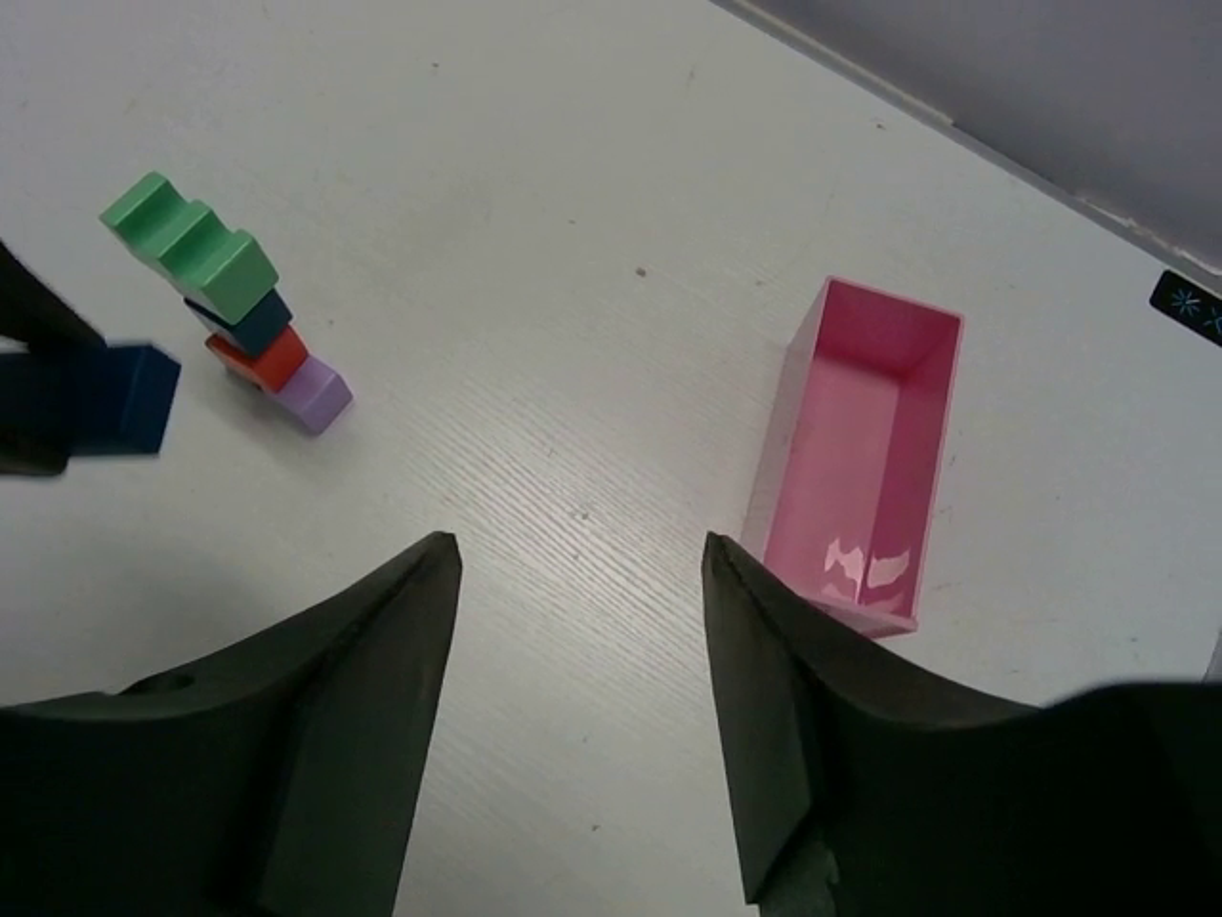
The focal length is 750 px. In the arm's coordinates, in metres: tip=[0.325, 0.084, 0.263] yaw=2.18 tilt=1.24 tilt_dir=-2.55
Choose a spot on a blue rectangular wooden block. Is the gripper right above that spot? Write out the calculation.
Blue rectangular wooden block: at (83, 400)
Spot straight below the gripper: (570, 668)
Error right in the picture ≈ -0.136 m
Error up in the picture ≈ 0.048 m
Picture right, in the arm's axes = (cos(yaw), sin(yaw)) = (cos(2.18), sin(2.18)) = (-0.572, 0.820)
Picture up, in the arm's axes = (-sin(yaw), cos(yaw)) = (-0.820, -0.572)
Move = error right * picture right + error up * picture up = -0.136 * (-0.572, 0.820) + 0.048 * (-0.820, -0.572) = (0.038, -0.139) m
New position = tip + move = (0.325, 0.084) + (0.038, -0.139) = (0.363, -0.055) m
Length of the move = sqrt(0.038^2 + (-0.139)^2) = 0.144 m
Lined up (within 0.02 m)? 0.144 >= 0.02, so no
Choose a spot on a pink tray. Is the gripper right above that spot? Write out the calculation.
Pink tray: at (842, 497)
Spot straight below the gripper: (570, 668)
Error right in the picture ≈ 0.150 m
Error up in the picture ≈ 0.095 m
Picture right, in the arm's axes = (cos(yaw), sin(yaw)) = (cos(2.18), sin(2.18)) = (-0.572, 0.820)
Picture up, in the arm's axes = (-sin(yaw), cos(yaw)) = (-0.820, -0.572)
Move = error right * picture right + error up * picture up = 0.150 * (-0.572, 0.820) + 0.095 * (-0.820, -0.572) = (-0.164, 0.069) m
New position = tip + move = (0.325, 0.084) + (-0.164, 0.069) = (0.161, 0.153) m
Length of the move = sqrt((-0.164)^2 + 0.069^2) = 0.178 m
Lined up (within 0.02 m)? 0.178 >= 0.02, so no
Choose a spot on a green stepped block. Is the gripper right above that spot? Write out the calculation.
Green stepped block: at (214, 266)
Spot straight below the gripper: (570, 668)
Error right in the picture ≈ -0.148 m
Error up in the picture ≈ 0.140 m
Picture right, in the arm's axes = (cos(yaw), sin(yaw)) = (cos(2.18), sin(2.18)) = (-0.572, 0.820)
Picture up, in the arm's axes = (-sin(yaw), cos(yaw)) = (-0.820, -0.572)
Move = error right * picture right + error up * picture up = -0.148 * (-0.572, 0.820) + 0.140 * (-0.820, -0.572) = (-0.030, -0.201) m
New position = tip + move = (0.325, 0.084) + (-0.030, -0.201) = (0.295, -0.117) m
Length of the move = sqrt((-0.030)^2 + (-0.201)^2) = 0.203 m
Lined up (within 0.02 m)? 0.203 >= 0.02, so no
